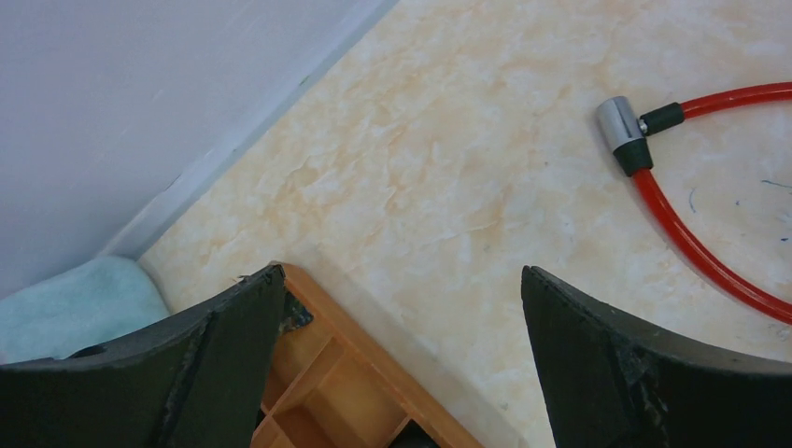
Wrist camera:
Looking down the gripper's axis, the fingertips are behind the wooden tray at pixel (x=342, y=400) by 2.5 cm.
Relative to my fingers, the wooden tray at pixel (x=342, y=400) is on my left.
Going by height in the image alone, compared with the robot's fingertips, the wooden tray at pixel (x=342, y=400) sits lower.
